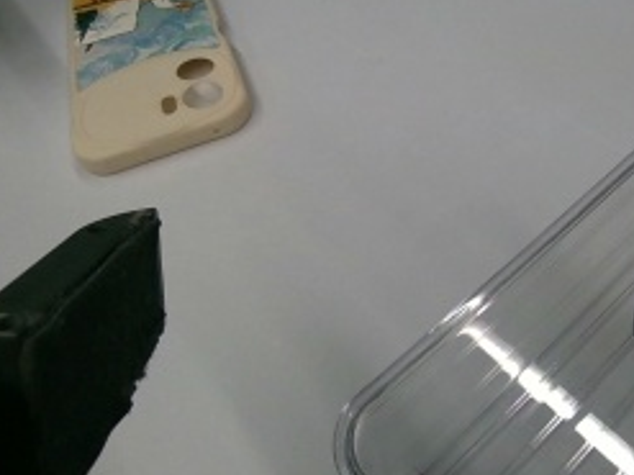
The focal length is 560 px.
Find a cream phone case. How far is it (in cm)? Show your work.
Pixel: (160, 98)
Edges: (74, 85), (220, 36)
Size in the image = √((220 - 74)² + (85 - 36)²) = 154 px
Actual size ≈ 7.5 cm
Distance from the camera = focal length · actual size / size in the image = 560 · 7.5 / 154 = 27.3 cm
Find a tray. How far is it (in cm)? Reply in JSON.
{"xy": [527, 406], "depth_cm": 15.8}
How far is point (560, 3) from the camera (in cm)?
26.6
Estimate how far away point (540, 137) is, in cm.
21.7
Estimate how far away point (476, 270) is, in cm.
18.7
